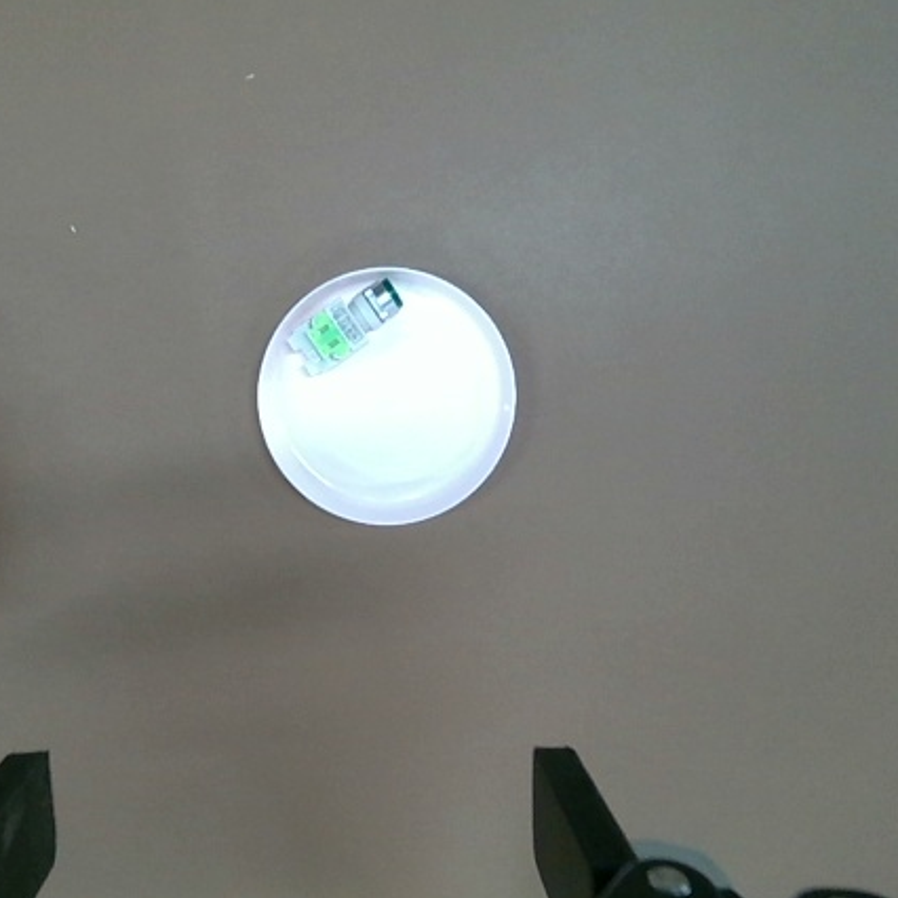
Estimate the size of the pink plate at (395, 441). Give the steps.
Actual size ≈ 18.5 cm
Edges: (386, 268), (386, 525)
Size in pixels = 525 − 268 = 257 px
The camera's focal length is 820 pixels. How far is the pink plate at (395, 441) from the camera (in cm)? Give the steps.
Depth = focal length × actual size ÷ size in pixels = 820 × 18.5 ÷ 257 = 59.0 cm
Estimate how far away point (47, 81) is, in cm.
57.9
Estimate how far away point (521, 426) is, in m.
0.600
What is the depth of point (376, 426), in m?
0.605
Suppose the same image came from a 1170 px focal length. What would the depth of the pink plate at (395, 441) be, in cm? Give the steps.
Depth = focal length × actual size ÷ size in pixels = 1170 × 18.5 ÷ 257 = 84.2 cm
